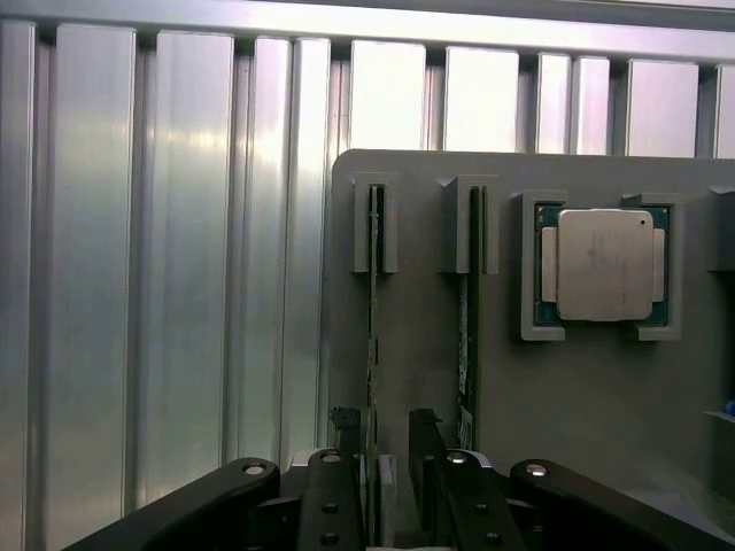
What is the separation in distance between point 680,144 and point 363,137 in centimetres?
13.7

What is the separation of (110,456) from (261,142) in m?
0.15

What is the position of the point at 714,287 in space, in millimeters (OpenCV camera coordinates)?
(147, 3, 189)

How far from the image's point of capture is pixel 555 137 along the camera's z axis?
0.19m

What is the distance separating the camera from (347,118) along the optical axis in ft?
0.63

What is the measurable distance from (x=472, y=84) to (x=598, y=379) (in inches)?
5.29

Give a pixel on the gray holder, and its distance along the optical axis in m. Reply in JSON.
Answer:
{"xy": [597, 389], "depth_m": 0.187}

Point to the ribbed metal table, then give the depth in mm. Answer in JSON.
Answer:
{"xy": [138, 287], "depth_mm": 188}

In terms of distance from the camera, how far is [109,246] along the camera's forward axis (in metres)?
0.18

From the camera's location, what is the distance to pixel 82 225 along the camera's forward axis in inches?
7.27

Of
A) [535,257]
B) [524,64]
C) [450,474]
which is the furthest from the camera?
[524,64]

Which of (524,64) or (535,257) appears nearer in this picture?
(535,257)

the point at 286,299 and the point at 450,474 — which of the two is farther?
the point at 286,299

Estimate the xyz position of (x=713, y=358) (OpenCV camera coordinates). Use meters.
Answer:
(0.147, 0.033, 0.189)

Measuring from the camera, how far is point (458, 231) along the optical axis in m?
0.16

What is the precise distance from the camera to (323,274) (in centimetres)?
18.9

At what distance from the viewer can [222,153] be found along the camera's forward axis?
0.19 meters

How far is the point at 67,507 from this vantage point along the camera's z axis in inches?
7.38
